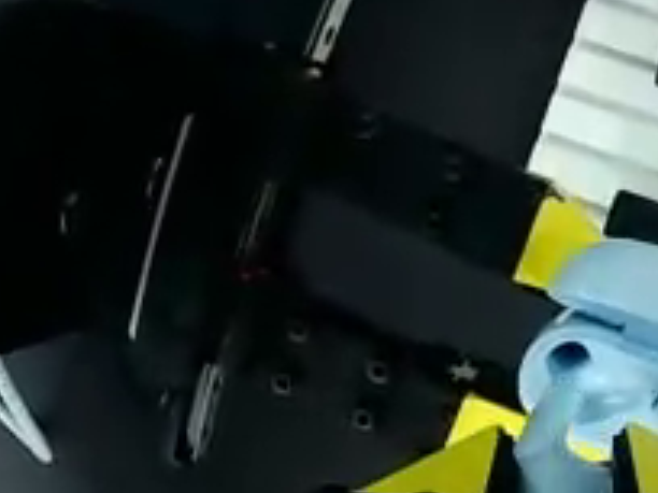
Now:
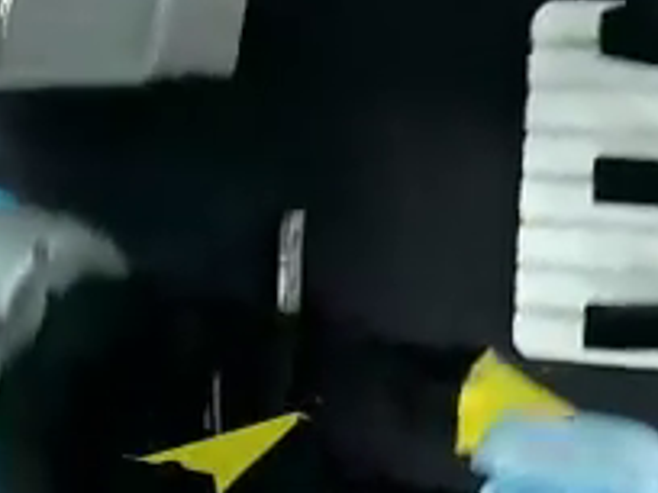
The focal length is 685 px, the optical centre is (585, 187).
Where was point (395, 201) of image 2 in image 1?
[410, 35]
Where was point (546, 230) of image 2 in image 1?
[582, 105]
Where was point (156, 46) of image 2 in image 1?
out of view
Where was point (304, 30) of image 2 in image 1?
out of view
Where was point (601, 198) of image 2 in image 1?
out of view
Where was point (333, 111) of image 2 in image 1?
out of view
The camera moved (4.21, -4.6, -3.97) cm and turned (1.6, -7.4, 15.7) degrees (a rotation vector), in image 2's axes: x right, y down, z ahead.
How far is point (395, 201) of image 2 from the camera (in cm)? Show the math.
Match in image 1: (410, 35)
Lens distortion: too large to triangulate
Depth ~ 32.7 cm
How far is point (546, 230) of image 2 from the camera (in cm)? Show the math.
Match in image 1: (582, 105)
Lens distortion: small
Without the rotation = (582, 105) rotated by (-1.6, 7.4, -15.7) degrees = (650, 116)
Disparity in y = 116 - 230 = -114 px
Pixels from centre = 116 - 187 = -71 px
Depth = (focal length * move down - pixels from centre * move ahead) / disparity = (685 * (-4.6) - (-71) * (-3.97)) / (-114) = (-3151 - 281.87) / (-114) = -3432.87 / (-114) = 30.1 cm
